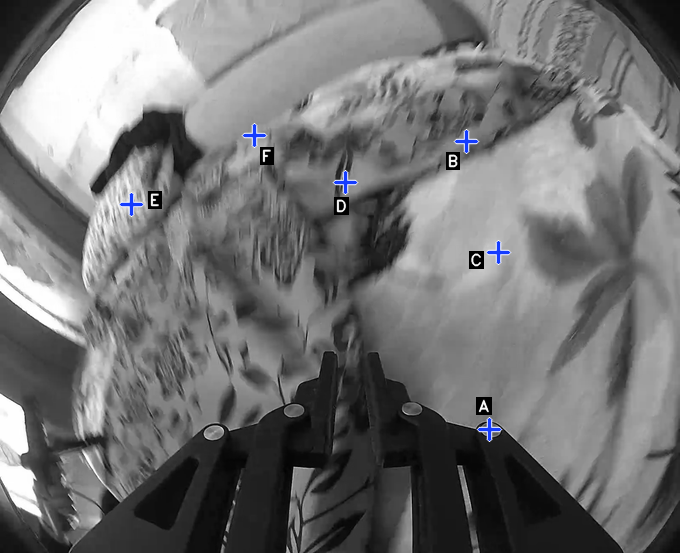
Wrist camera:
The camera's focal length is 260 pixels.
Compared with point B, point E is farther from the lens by twenty-five centimetres.
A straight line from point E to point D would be fifty-seven centimetres long.
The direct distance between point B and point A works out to twenty-three centimetres.
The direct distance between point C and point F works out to fifty-four centimetres.
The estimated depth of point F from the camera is forty-eight centimetres.
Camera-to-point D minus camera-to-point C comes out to eight centimetres.
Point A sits six centimetres from the camera.
